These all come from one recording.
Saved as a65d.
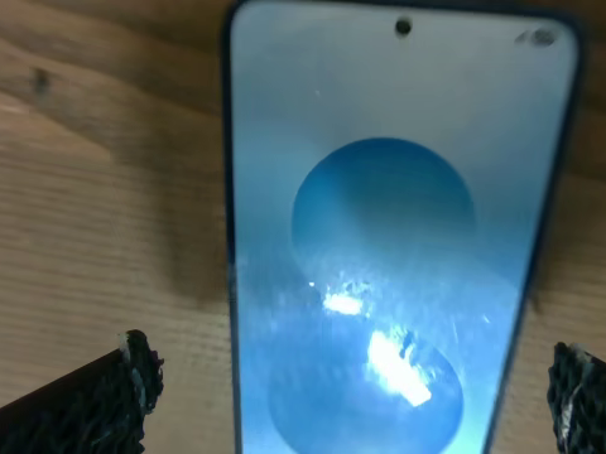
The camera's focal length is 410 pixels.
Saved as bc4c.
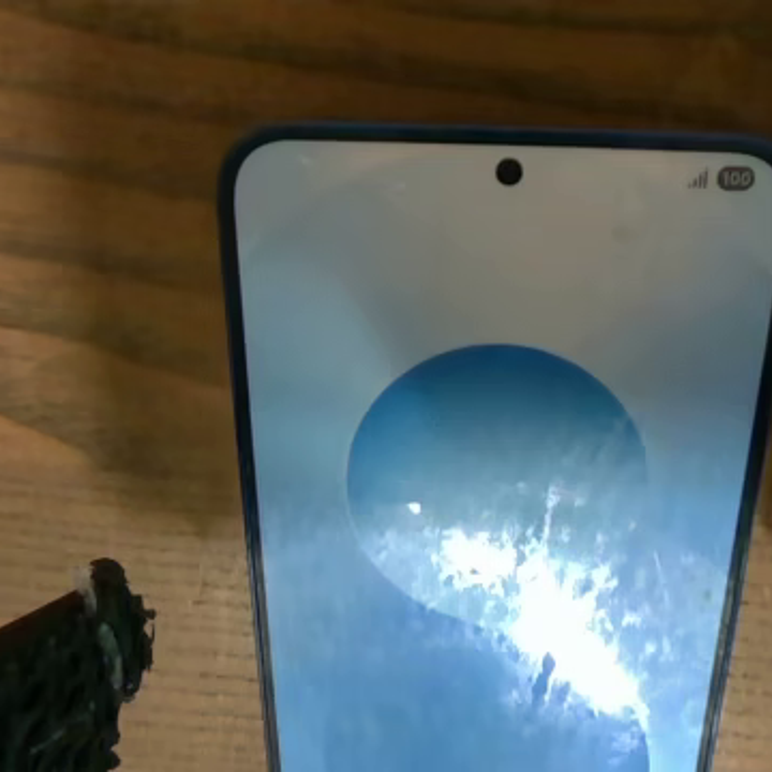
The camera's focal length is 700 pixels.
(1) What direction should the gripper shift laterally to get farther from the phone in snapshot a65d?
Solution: left
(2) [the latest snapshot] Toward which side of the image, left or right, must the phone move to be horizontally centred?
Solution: left
